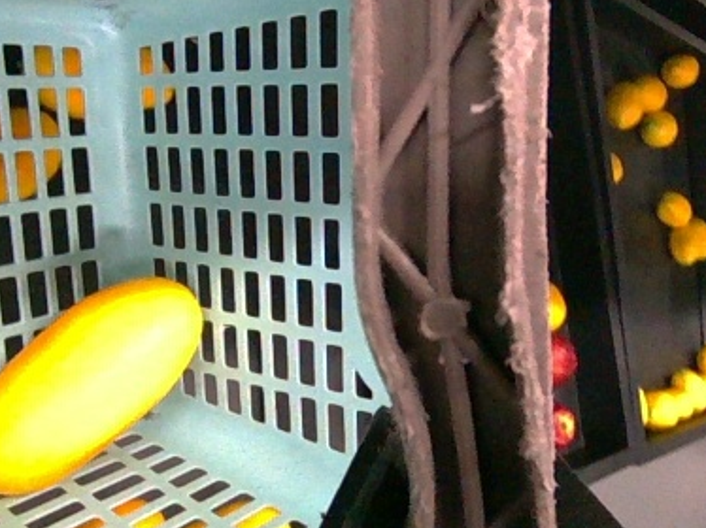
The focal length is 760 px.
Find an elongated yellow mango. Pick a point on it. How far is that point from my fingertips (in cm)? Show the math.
Where the fingertips would meet: at (447, 403), depth ≈ 10.2 cm
Elongated yellow mango: at (93, 374), depth ≈ 30.7 cm
Forward = object depth - fingertip depth = 30.7 - 10.2 = 20.5 cm
Right of the fingertips ≈ -12.4 cm
Down from the fingertips ≈ 2.6 cm
Straight-line distance = sqrt(forward^2 + right^2 + down^2) = sqrt(20.5^2 + (-12.4)^2 + 2.6^2) = 24.1 cm
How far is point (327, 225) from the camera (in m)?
0.31
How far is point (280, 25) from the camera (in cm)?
28.6
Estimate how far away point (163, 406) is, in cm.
37.5
